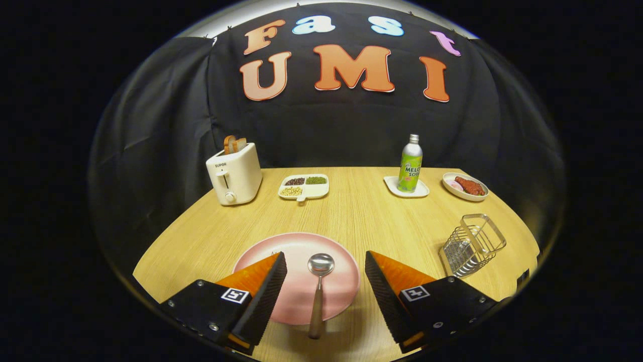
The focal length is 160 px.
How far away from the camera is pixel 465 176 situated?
1.566 ft

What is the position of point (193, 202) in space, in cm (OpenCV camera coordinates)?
(-79.6, 9.9, 75.2)

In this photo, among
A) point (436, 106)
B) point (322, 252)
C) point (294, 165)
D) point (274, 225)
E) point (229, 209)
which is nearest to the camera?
point (322, 252)

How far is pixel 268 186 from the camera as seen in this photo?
0.566 m

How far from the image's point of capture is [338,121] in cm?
68.8

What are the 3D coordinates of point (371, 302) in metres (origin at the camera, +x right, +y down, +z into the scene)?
(0.067, 0.192, 0.177)

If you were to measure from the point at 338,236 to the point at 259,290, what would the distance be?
262 millimetres

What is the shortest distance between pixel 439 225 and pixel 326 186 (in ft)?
1.134

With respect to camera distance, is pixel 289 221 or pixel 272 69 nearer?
pixel 289 221

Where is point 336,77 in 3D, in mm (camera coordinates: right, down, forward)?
(50, -555, 562)

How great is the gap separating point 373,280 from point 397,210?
0.315m

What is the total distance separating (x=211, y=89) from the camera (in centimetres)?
62.6

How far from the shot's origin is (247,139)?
2.641ft

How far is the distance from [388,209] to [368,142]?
0.442m

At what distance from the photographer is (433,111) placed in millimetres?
564

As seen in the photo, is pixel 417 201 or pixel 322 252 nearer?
pixel 322 252

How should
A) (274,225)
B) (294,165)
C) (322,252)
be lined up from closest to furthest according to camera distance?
1. (322,252)
2. (274,225)
3. (294,165)

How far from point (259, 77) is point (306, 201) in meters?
0.737

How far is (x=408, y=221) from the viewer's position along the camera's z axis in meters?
0.344

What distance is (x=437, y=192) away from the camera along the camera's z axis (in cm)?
44.7

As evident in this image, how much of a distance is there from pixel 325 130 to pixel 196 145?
74.2 cm

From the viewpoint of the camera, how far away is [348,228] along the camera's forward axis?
1.136ft

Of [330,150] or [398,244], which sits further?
[330,150]
